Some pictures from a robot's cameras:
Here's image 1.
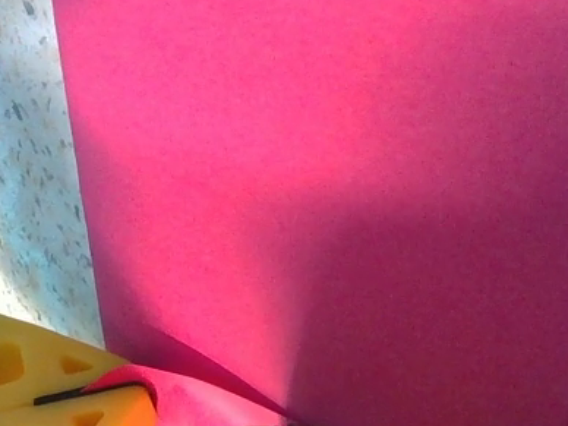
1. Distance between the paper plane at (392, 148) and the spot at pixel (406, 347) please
Best guess: 2.5 cm.
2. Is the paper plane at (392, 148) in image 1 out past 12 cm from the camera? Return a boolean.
false
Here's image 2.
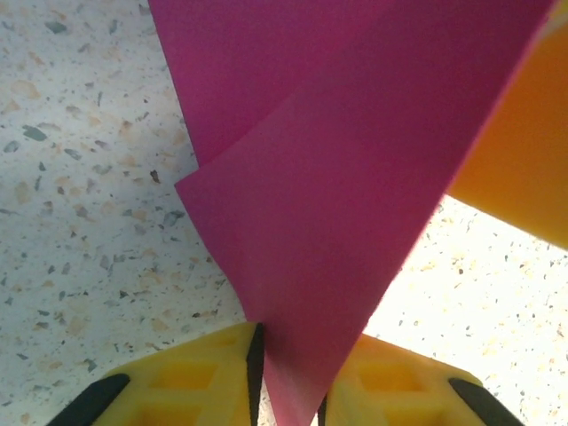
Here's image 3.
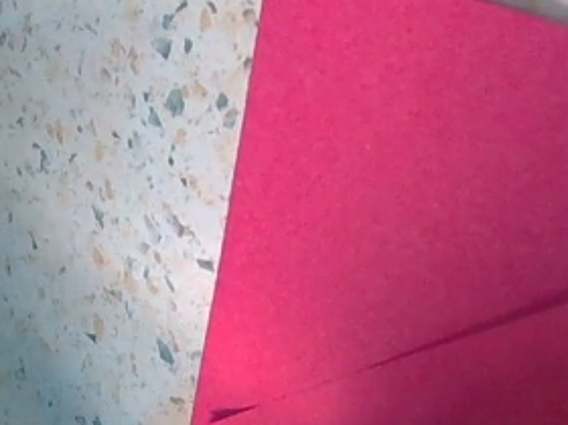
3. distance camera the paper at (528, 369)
Maybe 6.8 cm.
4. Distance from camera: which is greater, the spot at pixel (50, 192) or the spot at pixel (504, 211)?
Farther: the spot at pixel (50, 192)
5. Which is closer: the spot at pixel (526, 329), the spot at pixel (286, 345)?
The spot at pixel (526, 329) is closer.
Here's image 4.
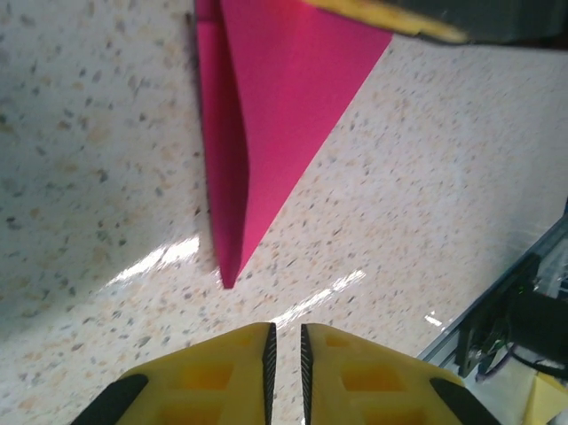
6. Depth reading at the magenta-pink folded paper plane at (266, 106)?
The depth is 12.5 cm.
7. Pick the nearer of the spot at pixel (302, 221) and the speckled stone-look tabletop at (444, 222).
It looks like the spot at pixel (302, 221) is nearer.
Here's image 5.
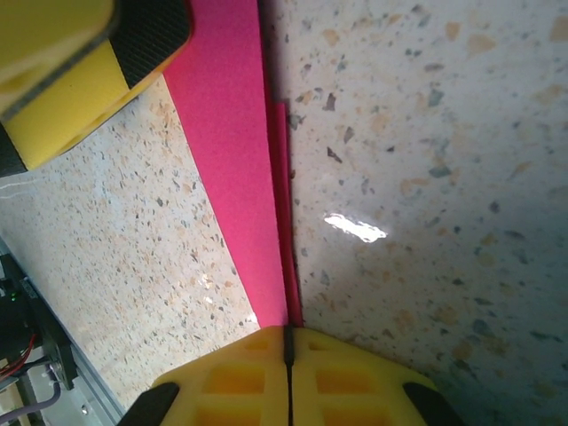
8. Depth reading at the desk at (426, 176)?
Its depth is about 5.9 cm.
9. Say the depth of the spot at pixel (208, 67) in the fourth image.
10.7 cm from the camera.
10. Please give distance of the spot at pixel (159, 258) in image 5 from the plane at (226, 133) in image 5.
Roughly 7.2 cm in a straight line.
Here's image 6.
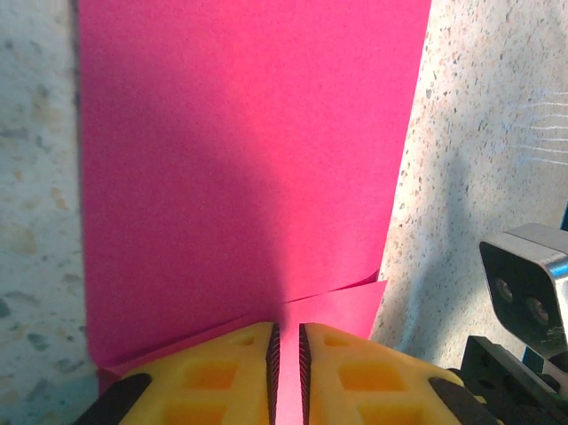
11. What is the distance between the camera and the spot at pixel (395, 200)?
It's about 12.8 cm away.
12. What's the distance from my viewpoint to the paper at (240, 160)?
It's 7.6 cm away.
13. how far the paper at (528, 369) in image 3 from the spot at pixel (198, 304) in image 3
I'd say 5.0 cm.
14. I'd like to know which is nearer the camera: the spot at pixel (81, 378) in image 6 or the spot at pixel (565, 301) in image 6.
The spot at pixel (81, 378) in image 6 is closest.
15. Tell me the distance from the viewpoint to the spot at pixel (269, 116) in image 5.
The depth is 7.6 cm.
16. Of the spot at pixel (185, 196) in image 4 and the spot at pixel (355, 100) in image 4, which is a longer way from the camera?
The spot at pixel (355, 100) in image 4 is farther.
